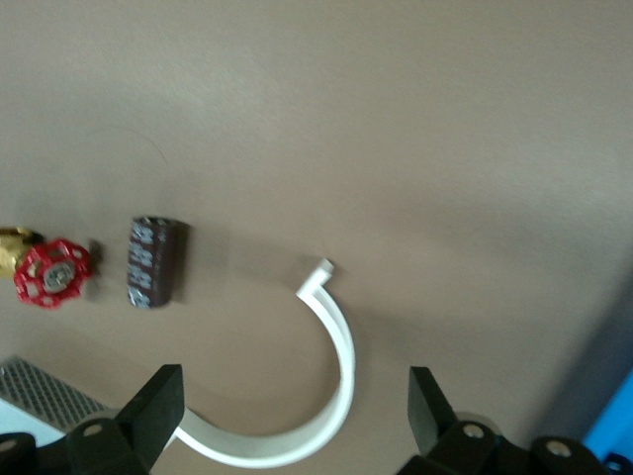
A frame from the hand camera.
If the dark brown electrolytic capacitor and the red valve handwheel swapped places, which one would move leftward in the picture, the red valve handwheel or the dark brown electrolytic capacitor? The dark brown electrolytic capacitor.
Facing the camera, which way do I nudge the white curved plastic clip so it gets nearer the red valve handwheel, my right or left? Right.
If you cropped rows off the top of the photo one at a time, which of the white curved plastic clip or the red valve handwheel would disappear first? The red valve handwheel.
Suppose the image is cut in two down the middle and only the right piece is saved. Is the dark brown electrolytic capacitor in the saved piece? No.
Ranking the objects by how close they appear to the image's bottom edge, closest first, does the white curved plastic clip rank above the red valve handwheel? Yes.
